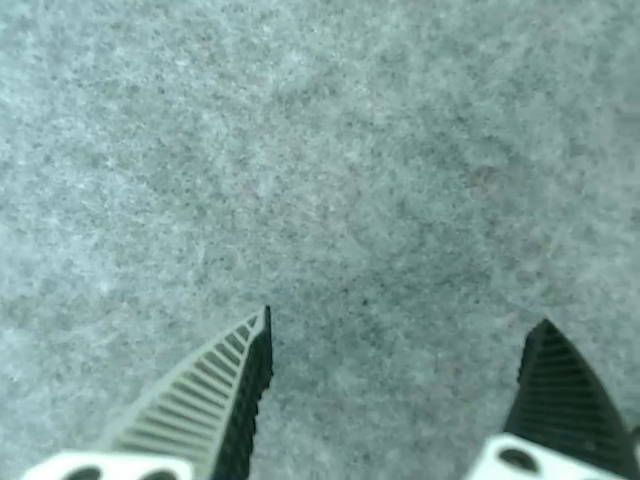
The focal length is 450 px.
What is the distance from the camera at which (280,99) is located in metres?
0.13

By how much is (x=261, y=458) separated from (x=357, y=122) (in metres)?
0.11

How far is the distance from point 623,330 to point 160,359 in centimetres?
15.3

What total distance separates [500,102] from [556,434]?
100 mm

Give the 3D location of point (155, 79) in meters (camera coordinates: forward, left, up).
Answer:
(0.122, 0.044, 0.043)

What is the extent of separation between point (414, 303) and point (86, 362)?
0.10 meters

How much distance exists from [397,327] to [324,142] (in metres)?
0.06

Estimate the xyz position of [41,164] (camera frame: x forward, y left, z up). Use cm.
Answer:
(12.1, 7.4, 2.0)

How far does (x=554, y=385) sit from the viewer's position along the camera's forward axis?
8.5 cm

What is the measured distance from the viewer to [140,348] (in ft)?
0.43

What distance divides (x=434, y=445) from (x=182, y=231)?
0.11 m

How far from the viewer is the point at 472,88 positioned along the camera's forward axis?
0.452 ft

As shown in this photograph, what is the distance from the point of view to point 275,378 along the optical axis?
0.451 ft

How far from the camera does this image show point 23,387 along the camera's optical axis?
12.6cm

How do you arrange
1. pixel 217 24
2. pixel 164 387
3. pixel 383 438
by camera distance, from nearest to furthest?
pixel 164 387
pixel 217 24
pixel 383 438

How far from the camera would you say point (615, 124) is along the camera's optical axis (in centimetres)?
14.7

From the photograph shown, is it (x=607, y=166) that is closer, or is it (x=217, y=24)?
(x=217, y=24)

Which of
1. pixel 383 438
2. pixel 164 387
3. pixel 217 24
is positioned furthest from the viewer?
pixel 383 438

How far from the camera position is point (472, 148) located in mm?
139

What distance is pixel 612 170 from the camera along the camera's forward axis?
14.9 cm

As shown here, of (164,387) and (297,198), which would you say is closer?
(164,387)

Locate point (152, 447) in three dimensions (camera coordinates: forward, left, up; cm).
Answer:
(7.7, 2.8, -3.5)

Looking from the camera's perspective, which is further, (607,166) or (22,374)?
(607,166)
